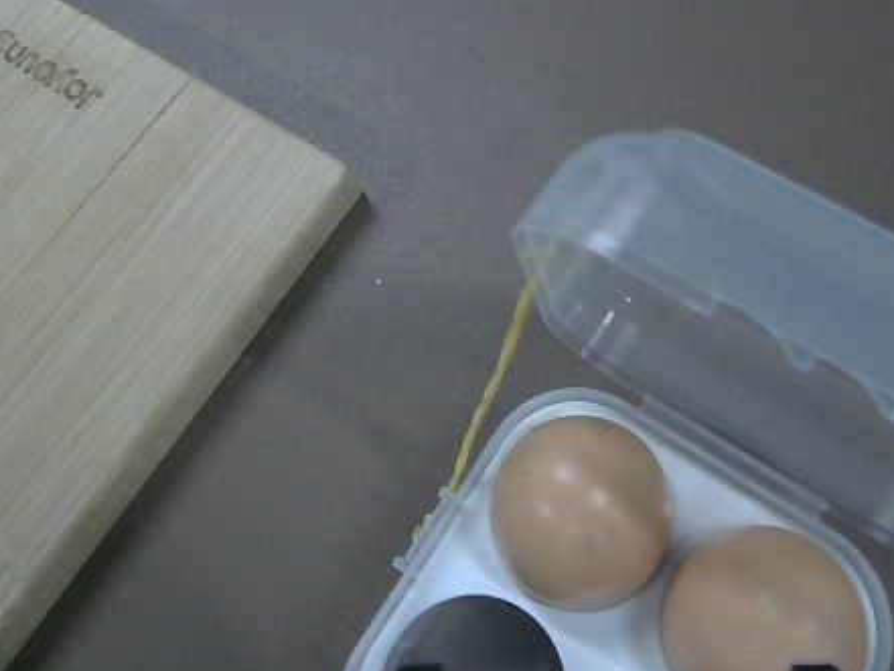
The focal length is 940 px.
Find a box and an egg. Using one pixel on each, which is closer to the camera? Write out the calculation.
Box: pixel (740, 268), depth: about 13.5 cm
Egg: pixel (578, 495), depth: about 20.1 cm
Compare the depths: 13.5 < 20.1
Answer: box
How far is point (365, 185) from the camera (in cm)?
30.0
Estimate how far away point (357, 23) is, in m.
0.325
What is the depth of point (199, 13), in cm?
33.1
